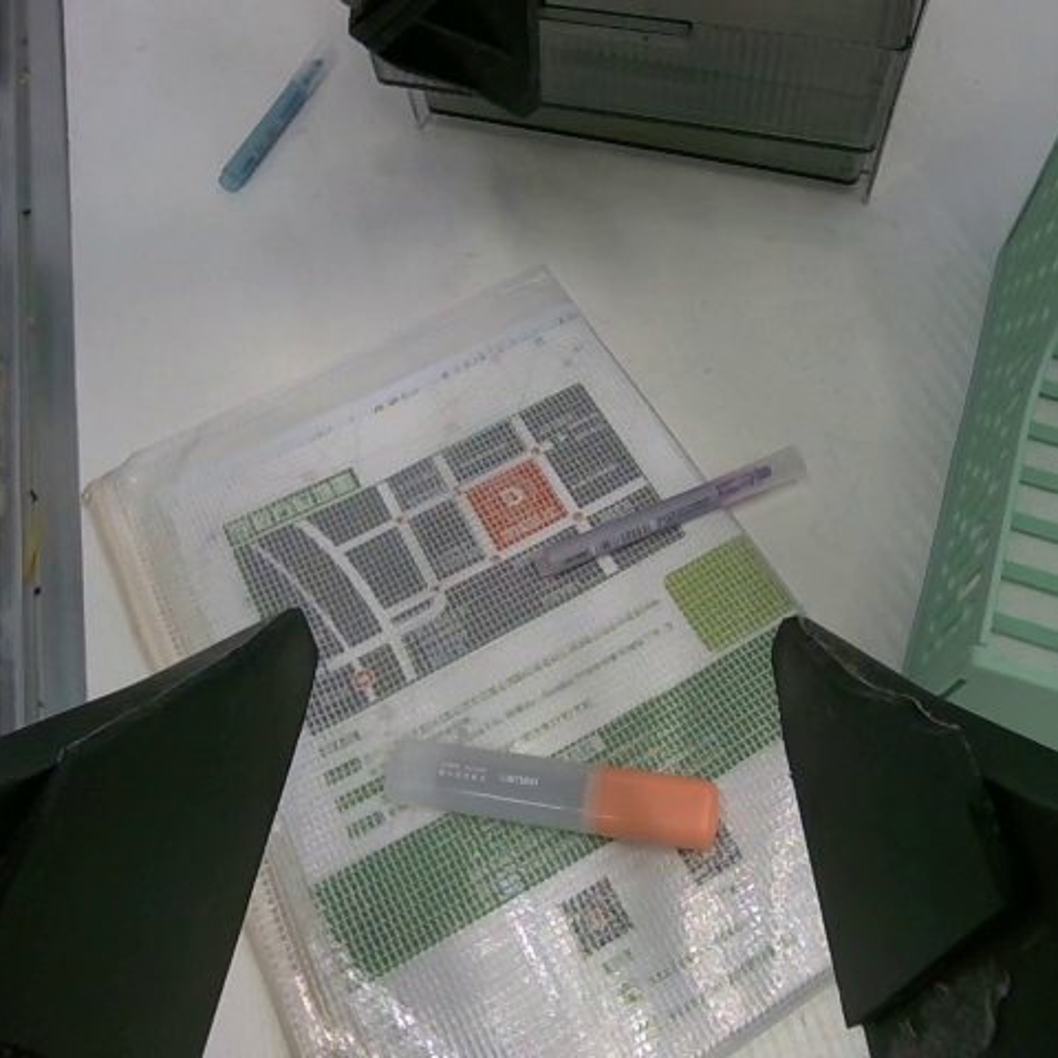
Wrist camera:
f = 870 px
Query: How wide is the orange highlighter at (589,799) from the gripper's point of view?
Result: 2.4 cm wide.
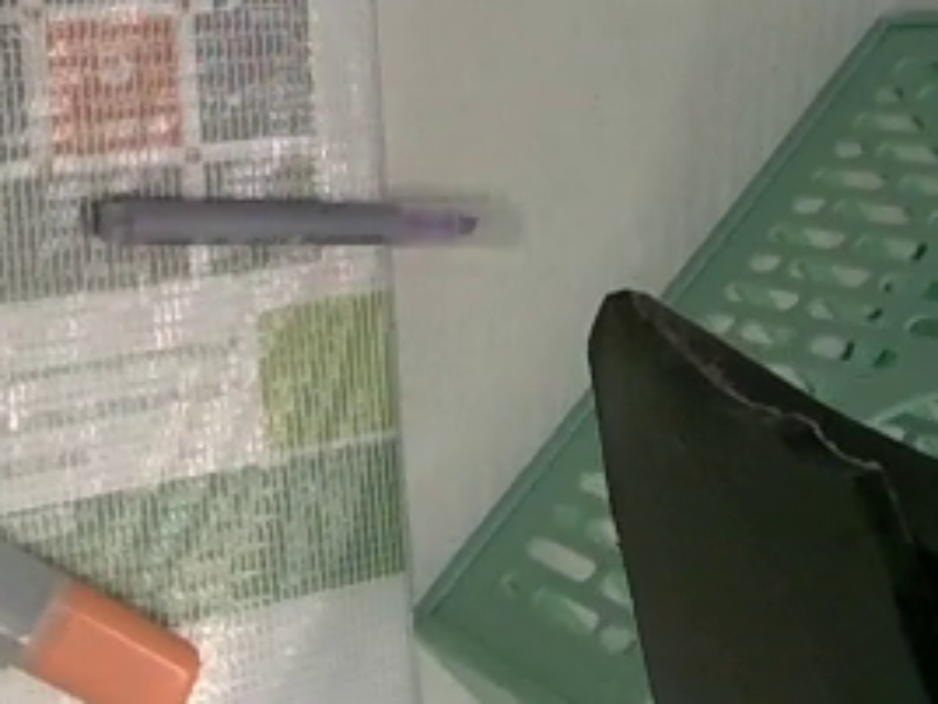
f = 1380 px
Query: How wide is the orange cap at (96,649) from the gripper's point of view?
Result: 2.3 cm wide.
